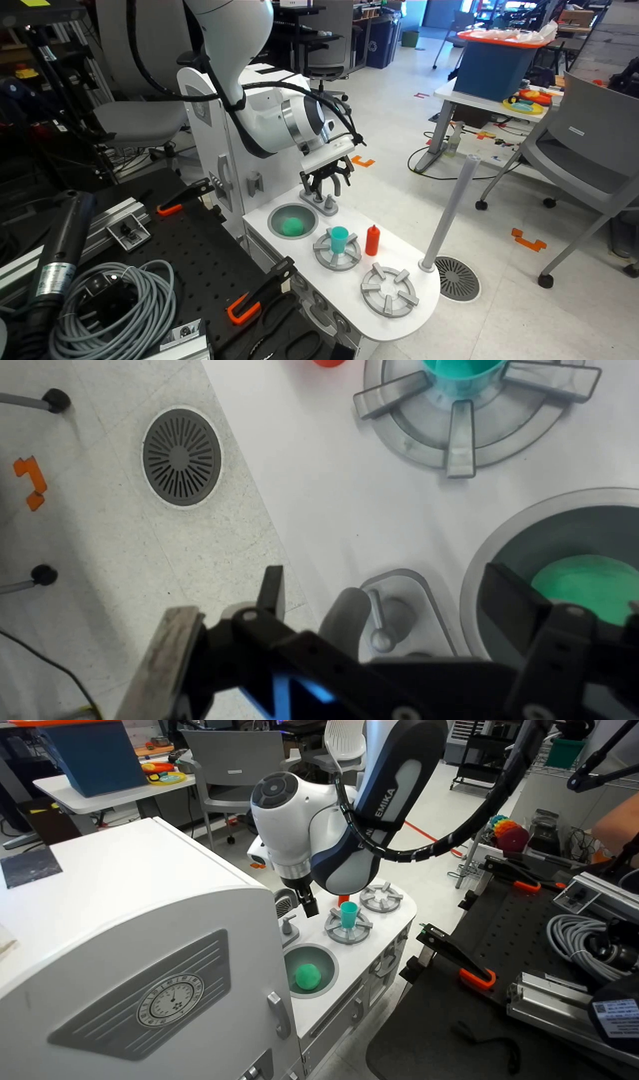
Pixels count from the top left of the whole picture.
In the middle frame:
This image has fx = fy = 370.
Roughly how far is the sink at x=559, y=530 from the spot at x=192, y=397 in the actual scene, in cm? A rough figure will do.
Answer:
103 centimetres
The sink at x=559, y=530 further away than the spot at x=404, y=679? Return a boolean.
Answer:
True
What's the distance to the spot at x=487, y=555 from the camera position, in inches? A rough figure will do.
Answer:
11 inches
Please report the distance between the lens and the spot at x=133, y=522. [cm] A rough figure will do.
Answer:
121 centimetres
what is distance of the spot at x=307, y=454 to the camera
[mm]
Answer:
322 millimetres
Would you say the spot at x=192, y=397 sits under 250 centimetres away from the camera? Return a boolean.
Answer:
True
